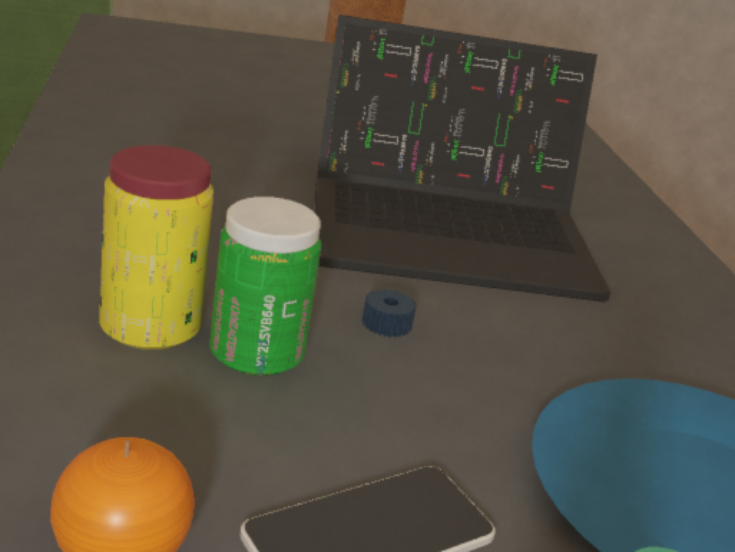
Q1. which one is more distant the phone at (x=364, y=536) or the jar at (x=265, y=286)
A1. Looks like the jar.

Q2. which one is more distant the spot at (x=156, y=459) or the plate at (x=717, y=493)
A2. Looks like the plate at (x=717, y=493).

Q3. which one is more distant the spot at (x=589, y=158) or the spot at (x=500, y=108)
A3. Looks like the spot at (x=589, y=158).

